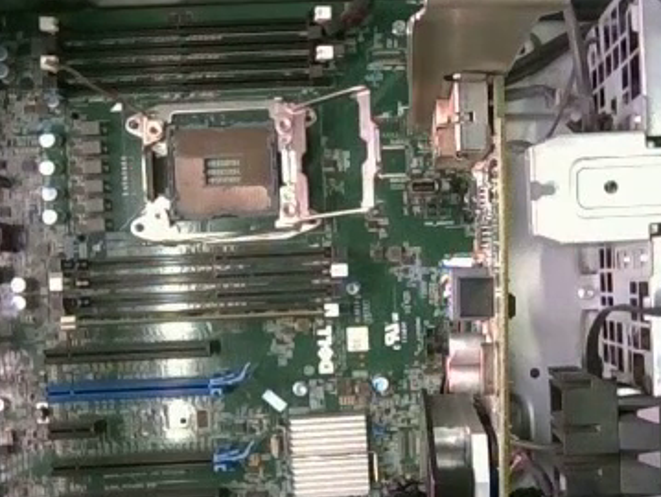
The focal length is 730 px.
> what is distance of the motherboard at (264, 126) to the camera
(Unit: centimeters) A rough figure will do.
41 centimeters.
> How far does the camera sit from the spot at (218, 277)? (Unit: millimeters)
404 millimeters.
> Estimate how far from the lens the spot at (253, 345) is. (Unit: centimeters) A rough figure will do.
40 centimeters.
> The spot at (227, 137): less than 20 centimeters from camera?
No.
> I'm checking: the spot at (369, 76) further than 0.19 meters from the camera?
Yes.
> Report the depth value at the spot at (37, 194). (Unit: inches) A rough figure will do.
16 inches.
